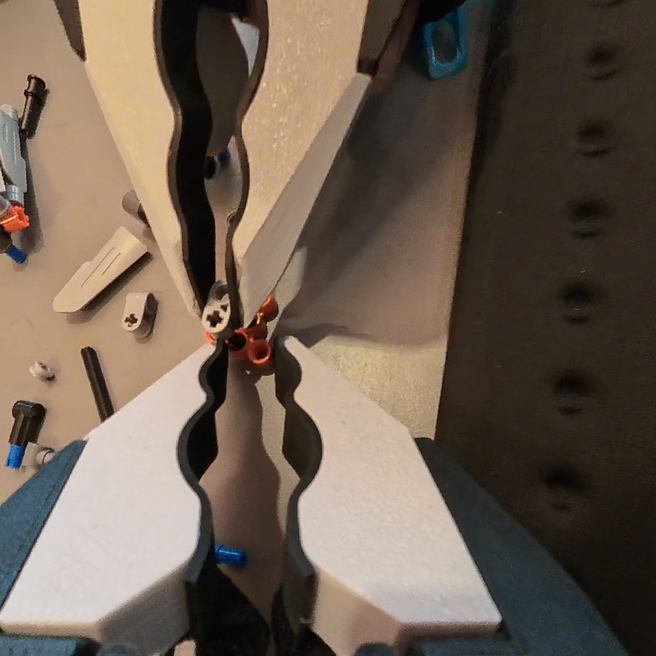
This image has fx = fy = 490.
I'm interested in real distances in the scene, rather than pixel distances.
Question: Next, the distance between pixel (596,356) and pixel (415,275).
Answer: 5.4 cm.

Question: Find the depth of pixel (315,520).
Answer: 7.4 cm.

Question: Distance of pixel (650,23) from the lens?
Answer: 14.9 cm.

Question: Where along the depth axis is pixel (297,439), counting from the camera?
Answer: 10.2 cm.

Question: Please report the distance between the lens and pixel (418,567).
Answer: 6.8 cm.

Question: Does pixel (596,356) lie farther from the camera than pixel (14,541)? Reply YES or NO.
Answer: YES.

Question: camera to pixel (415,275) distance pls
Answer: 15.7 cm.

